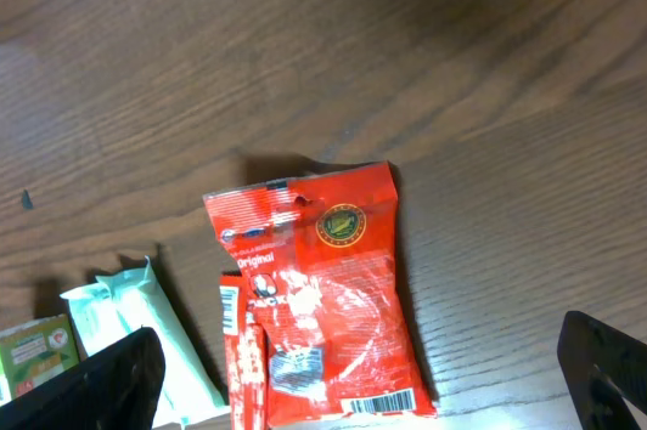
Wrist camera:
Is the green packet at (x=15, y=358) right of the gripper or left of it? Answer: Left.
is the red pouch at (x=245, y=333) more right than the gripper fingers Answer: No.
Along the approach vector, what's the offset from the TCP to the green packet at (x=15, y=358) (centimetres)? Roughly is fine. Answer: 13 centimetres.
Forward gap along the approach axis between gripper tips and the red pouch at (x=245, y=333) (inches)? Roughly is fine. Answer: 5 inches.
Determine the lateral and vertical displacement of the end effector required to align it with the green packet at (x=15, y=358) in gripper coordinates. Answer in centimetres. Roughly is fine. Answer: Left by 23 centimetres and down by 14 centimetres.
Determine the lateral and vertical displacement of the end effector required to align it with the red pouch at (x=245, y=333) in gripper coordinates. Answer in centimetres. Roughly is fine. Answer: Left by 7 centimetres and down by 12 centimetres.
